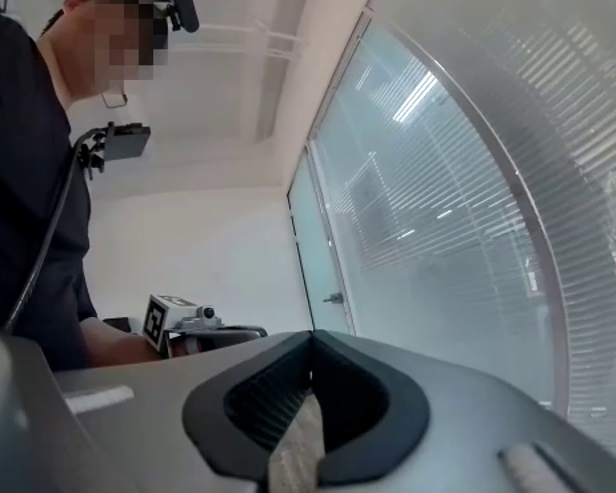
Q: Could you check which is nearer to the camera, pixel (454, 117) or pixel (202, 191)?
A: Pixel (454, 117).
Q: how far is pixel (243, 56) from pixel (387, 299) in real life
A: Approx. 2.55 m.
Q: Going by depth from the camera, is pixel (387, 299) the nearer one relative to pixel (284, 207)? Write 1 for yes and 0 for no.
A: 1
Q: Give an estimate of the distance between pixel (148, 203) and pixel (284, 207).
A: Approx. 1.66 m.
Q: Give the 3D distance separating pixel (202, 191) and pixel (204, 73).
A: Approx. 1.34 m.
